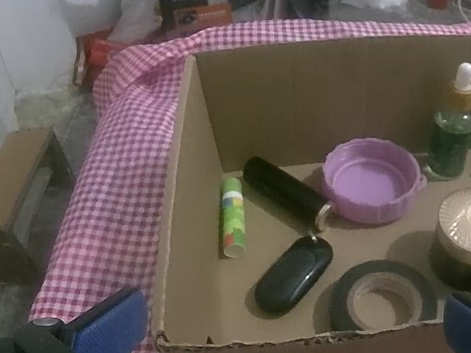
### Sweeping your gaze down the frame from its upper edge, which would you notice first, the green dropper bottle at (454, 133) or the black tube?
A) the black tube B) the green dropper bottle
B) the green dropper bottle

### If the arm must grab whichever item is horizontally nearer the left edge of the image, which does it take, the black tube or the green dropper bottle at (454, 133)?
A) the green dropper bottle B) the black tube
B) the black tube

